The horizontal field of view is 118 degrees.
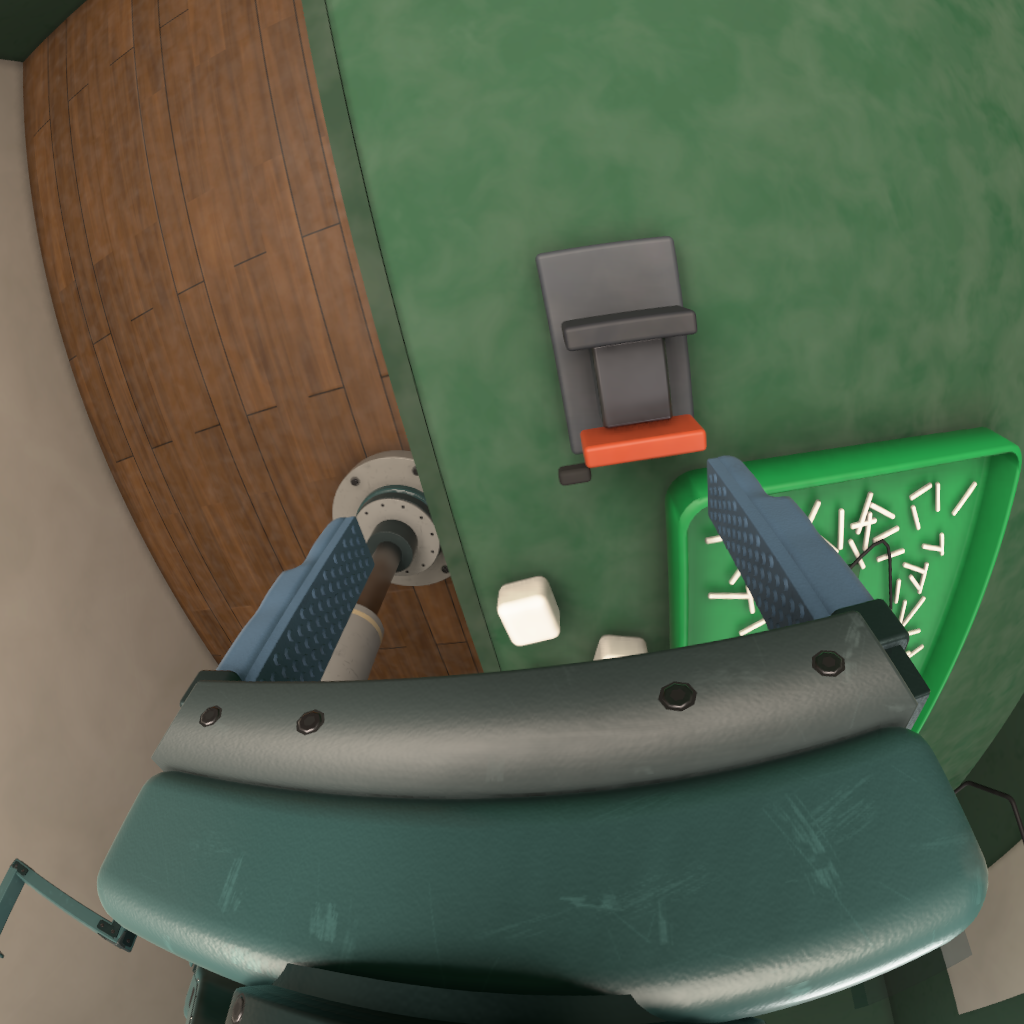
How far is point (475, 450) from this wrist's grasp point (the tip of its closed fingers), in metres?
0.218

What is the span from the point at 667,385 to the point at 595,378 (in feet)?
0.146

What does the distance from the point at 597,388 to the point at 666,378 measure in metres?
0.043

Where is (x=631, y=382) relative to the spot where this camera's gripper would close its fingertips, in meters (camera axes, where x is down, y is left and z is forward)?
(-0.079, -0.066, 0.132)

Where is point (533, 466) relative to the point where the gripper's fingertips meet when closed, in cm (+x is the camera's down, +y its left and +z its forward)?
(-3.5, -1.0, 21.5)

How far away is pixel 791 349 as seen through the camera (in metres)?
0.309

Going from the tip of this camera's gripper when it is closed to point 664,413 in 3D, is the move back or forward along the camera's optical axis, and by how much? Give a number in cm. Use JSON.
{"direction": "forward", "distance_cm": 14.0}

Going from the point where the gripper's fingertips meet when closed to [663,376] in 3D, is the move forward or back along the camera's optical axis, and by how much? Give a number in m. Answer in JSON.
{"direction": "forward", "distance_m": 0.129}

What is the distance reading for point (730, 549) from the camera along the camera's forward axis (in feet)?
0.419

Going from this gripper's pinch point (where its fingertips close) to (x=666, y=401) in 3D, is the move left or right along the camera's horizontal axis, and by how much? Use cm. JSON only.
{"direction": "right", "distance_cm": 8.9}

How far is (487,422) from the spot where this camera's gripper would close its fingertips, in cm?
21.2

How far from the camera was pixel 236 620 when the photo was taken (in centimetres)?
151.7

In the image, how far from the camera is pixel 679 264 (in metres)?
0.290

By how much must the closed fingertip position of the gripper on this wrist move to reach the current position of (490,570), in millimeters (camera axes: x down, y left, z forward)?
(48, 24, 262)

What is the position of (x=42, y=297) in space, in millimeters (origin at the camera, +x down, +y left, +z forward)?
(-666, 1458, 938)

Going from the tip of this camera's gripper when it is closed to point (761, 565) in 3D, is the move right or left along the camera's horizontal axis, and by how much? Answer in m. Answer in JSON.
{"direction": "right", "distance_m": 0.051}

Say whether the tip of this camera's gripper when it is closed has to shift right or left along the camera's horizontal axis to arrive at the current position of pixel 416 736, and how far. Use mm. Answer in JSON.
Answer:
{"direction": "left", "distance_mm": 18}

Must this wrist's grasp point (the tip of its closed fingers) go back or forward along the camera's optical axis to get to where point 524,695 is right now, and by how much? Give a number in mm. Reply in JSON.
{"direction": "back", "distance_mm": 91}

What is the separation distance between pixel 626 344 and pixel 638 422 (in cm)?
5.0

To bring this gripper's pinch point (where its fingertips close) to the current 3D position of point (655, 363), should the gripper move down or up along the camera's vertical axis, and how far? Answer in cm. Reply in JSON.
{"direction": "up", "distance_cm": 9.0}
